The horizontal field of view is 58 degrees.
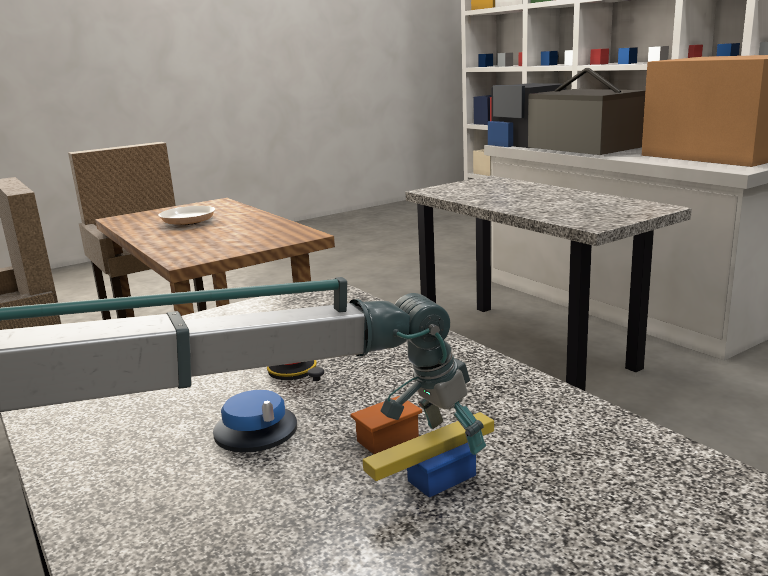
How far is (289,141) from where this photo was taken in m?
6.28

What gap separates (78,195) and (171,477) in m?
2.93

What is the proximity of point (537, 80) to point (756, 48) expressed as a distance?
1760 mm

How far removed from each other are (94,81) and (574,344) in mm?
4194

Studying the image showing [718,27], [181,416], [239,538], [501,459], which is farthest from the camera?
[718,27]

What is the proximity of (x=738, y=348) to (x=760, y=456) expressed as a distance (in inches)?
36.14

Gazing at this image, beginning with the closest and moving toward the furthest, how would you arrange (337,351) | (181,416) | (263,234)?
(337,351)
(181,416)
(263,234)

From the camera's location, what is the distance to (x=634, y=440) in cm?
124.2

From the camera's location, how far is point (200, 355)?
34.65 inches

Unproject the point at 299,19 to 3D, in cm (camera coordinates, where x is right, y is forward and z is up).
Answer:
(-73.4, 605.4, 233.1)

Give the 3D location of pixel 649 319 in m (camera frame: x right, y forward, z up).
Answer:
(1.359, 3.570, -0.161)

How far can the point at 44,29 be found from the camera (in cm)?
500.1

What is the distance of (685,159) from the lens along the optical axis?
3.37m

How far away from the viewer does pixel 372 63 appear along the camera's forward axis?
258.24 inches

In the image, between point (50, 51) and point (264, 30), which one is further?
point (264, 30)

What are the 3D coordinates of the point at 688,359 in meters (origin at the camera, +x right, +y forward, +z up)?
(1.442, 3.303, -0.339)

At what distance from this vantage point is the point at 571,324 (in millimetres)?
2918

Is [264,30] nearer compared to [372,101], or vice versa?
[264,30]

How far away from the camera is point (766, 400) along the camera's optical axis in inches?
114.12

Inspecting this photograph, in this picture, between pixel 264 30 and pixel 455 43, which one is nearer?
pixel 264 30

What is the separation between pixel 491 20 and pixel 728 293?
368.0cm

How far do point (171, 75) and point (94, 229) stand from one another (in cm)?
238.5

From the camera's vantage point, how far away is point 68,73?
515.4cm
